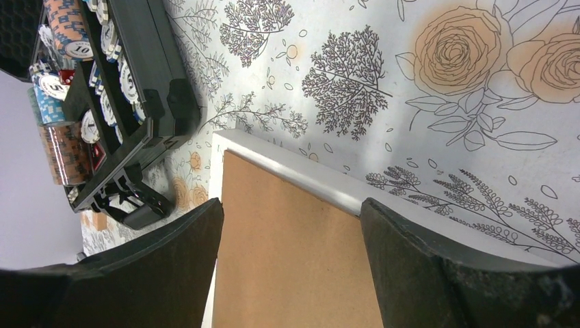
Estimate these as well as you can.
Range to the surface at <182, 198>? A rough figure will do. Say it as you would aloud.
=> thirteen inches
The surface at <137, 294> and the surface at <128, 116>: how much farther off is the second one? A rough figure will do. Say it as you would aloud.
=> eight inches
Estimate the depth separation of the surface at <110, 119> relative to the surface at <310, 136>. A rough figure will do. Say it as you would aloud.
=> four inches
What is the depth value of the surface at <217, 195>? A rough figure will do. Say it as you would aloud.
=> nine inches
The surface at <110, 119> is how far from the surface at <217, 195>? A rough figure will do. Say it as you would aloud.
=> six inches
